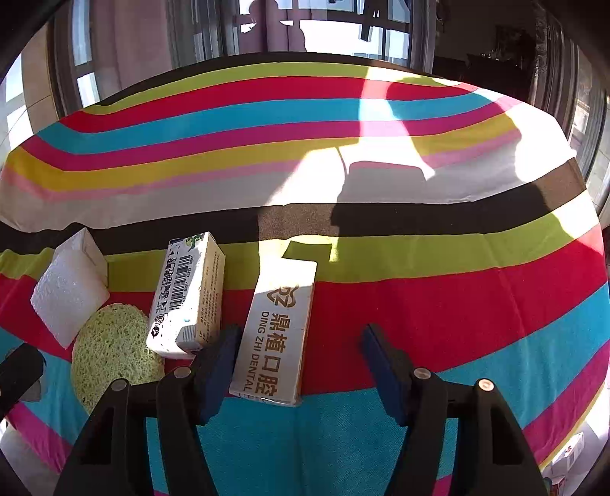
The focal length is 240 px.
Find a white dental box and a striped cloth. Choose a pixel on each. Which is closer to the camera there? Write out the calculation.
White dental box: at (276, 332), depth ≈ 10.7 cm
Striped cloth: at (419, 313), depth ≈ 12.9 cm
Comparison: 10.7 < 12.9
Answer: white dental box
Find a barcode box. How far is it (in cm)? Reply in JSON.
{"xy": [189, 294], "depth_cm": 11.3}
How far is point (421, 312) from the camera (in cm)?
12.9
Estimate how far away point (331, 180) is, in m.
0.23
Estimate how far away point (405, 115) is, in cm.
27.9
